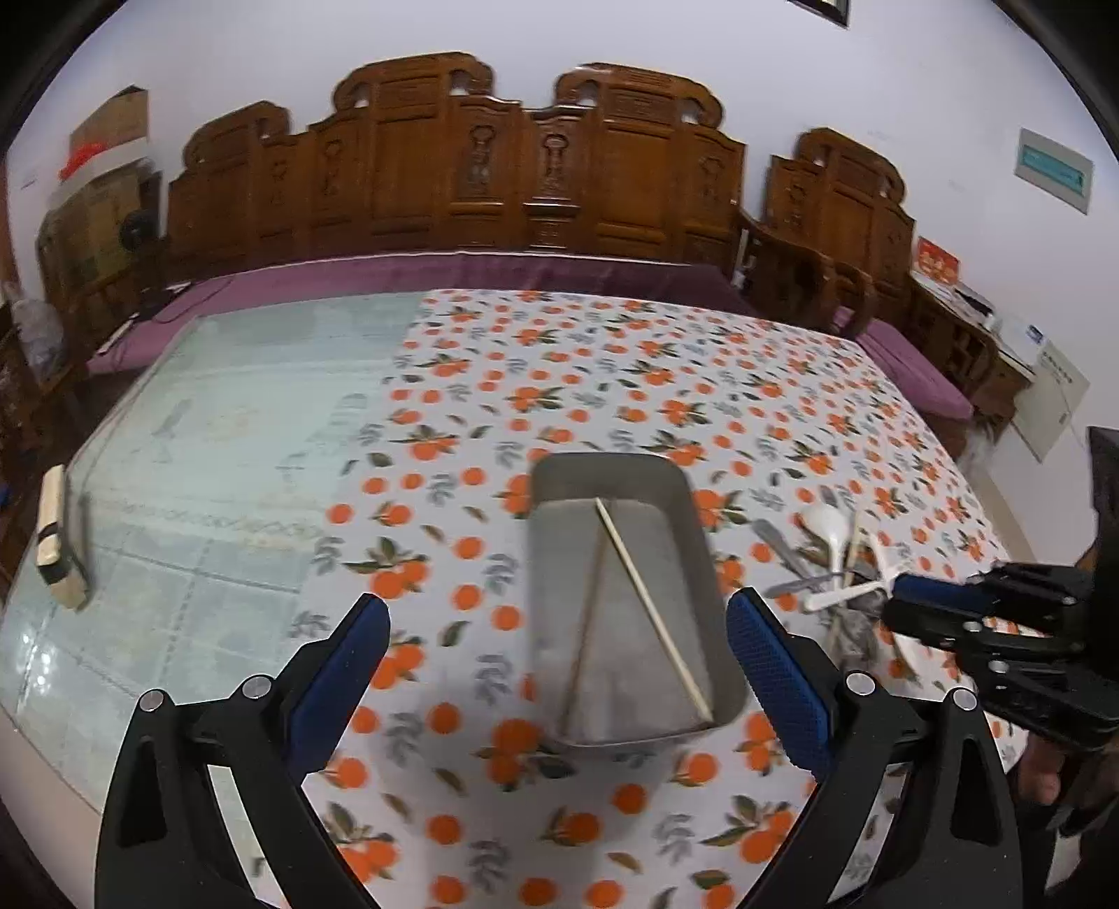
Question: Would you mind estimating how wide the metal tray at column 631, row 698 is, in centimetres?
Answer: 13.1 centimetres

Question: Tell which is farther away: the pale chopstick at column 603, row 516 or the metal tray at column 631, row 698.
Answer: the pale chopstick

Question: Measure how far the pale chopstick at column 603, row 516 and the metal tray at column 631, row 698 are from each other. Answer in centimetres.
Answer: 14.9 centimetres

